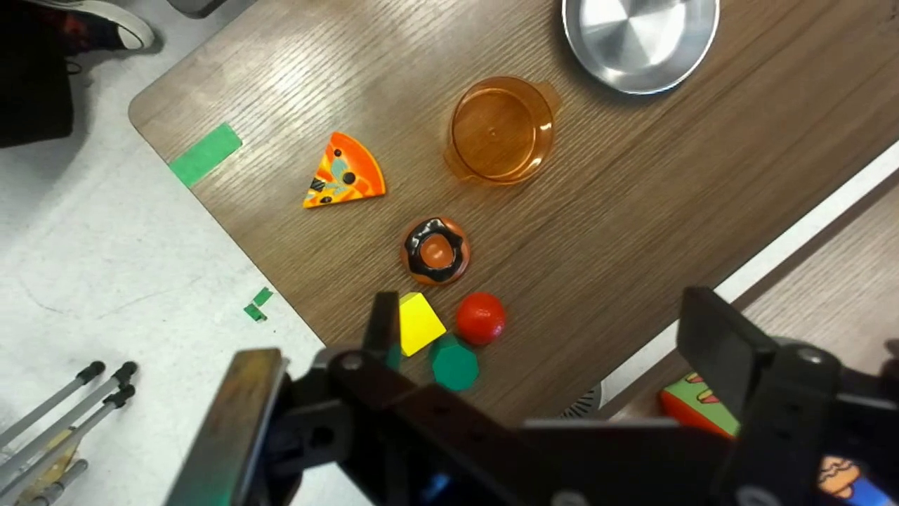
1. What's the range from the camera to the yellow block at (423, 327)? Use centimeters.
around 43.3 cm
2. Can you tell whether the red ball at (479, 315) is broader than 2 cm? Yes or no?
yes
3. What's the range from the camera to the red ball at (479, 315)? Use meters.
around 0.430 m
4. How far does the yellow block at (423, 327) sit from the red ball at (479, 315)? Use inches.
around 1.9 in
